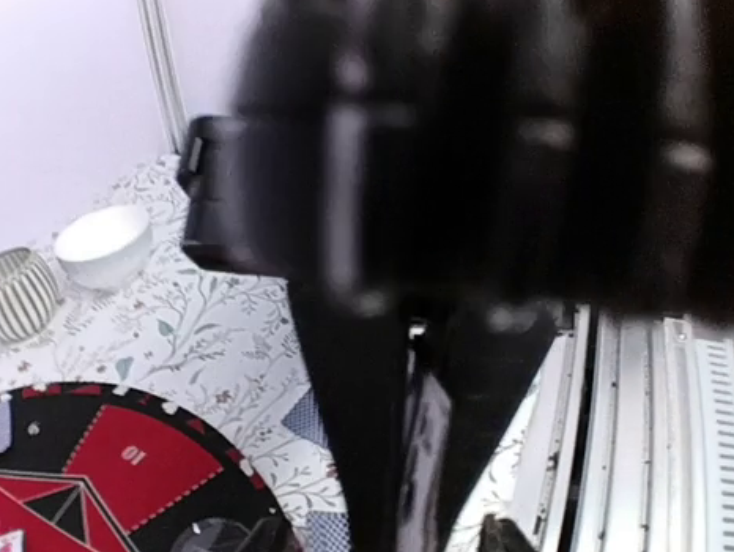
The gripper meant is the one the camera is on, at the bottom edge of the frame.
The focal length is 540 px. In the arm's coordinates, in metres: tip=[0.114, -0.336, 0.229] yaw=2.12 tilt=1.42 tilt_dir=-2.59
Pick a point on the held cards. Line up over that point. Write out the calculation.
Held cards: pixel (419, 497)
Where the gripper would land: (386, 541)
Error right in the picture ≈ 0.006 m
Error up in the picture ≈ 0.002 m
Picture right, in the arm's axes = (cos(yaw), sin(yaw)) = (cos(2.12), sin(2.12)) = (-0.522, 0.853)
Picture up, in the arm's axes = (-sin(yaw), cos(yaw)) = (-0.853, -0.522)
Move = error right · picture right + error up · picture up = 0.006 · (-0.522, 0.853) + 0.002 · (-0.853, -0.522) = (-0.005, 0.004) m
New position = tip + move = (0.114, -0.336) + (-0.005, 0.004) = (0.109, -0.332) m
Length of the move = √((-0.005)² + 0.004²) = 0.006 m
Lined up before the move (within 0.02 m)? 0.006 < 0.02, so yes
